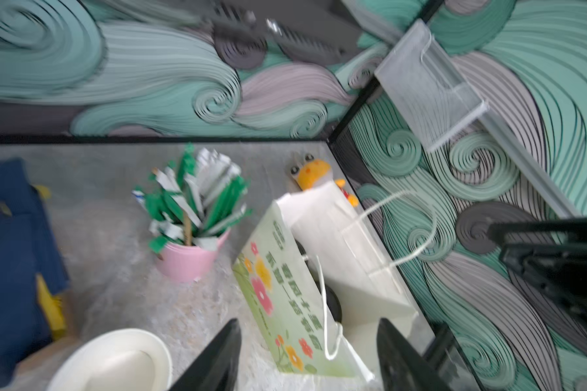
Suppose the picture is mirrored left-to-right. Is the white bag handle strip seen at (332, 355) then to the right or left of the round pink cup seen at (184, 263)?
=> Left
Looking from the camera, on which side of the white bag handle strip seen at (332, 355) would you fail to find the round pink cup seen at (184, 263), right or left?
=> Right
